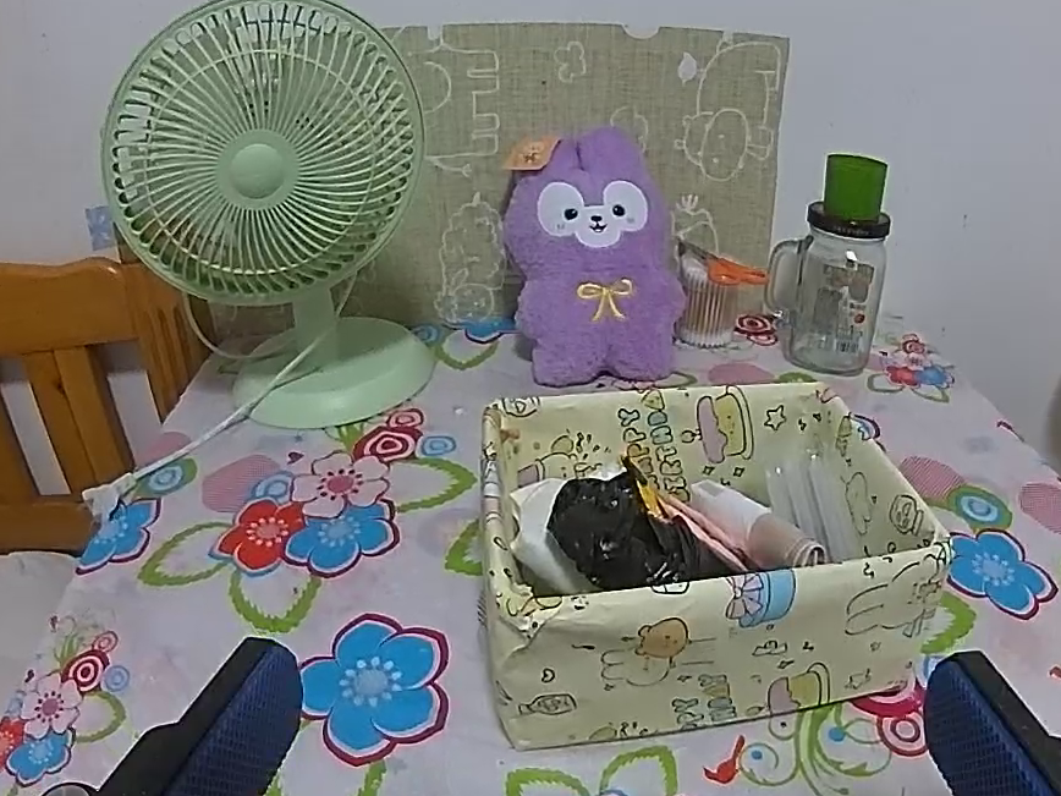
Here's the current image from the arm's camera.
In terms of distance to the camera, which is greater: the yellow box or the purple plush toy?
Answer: For the yellow box versus the purple plush toy, the deeper object is the purple plush toy.
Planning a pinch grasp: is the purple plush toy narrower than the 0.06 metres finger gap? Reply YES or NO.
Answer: NO.
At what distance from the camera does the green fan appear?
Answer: The camera is separated from the green fan by 0.392 metres.
